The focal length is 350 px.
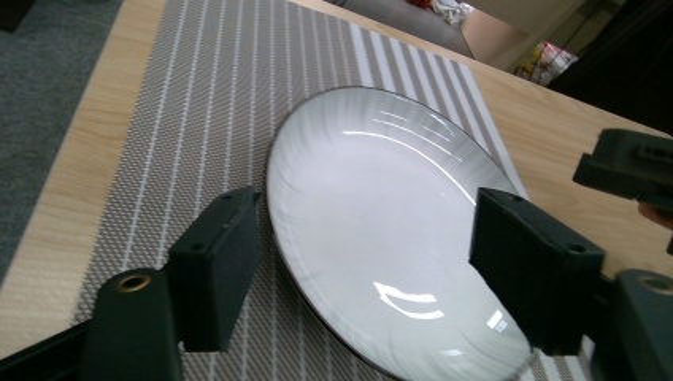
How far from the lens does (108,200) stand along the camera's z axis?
0.153m

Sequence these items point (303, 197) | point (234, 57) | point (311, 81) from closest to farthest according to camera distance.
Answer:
point (303, 197) < point (234, 57) < point (311, 81)

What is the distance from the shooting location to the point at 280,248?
0.506 feet

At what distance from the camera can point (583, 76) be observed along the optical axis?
4.334 ft

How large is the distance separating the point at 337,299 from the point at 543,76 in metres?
2.310

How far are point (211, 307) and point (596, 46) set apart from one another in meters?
1.704

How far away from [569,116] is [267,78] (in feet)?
1.305

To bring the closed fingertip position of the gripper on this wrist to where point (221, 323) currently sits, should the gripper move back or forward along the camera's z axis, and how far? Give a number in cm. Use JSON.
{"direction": "back", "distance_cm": 4.1}

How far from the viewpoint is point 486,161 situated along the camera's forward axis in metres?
0.251

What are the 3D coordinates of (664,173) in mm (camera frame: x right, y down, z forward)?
(177, -9, 185)

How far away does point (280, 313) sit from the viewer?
159 mm

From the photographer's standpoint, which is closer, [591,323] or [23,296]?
[591,323]

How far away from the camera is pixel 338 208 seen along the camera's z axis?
203 millimetres

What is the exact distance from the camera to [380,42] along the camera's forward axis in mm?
332

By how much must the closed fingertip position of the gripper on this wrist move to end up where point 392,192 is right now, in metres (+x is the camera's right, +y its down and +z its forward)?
(0.028, -0.006, 0.118)

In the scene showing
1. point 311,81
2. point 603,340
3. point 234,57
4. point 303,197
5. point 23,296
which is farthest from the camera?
point 311,81

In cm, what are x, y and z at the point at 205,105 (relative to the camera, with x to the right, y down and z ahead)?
(-7.8, -5.0, 20.3)

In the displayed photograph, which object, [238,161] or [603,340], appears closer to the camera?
[603,340]

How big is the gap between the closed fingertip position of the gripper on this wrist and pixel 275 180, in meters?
0.072

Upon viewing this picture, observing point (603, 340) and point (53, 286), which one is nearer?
point (603, 340)

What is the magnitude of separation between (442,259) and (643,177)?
119 millimetres

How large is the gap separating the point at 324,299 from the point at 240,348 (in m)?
0.043

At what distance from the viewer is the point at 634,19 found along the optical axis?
1163 mm

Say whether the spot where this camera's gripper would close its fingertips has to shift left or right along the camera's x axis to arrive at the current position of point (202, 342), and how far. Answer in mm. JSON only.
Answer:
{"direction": "left", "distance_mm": 38}

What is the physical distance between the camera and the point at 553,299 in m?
0.072

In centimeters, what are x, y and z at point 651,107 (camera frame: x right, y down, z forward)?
(109.5, -29.1, 119.0)

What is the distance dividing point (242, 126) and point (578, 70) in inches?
62.07
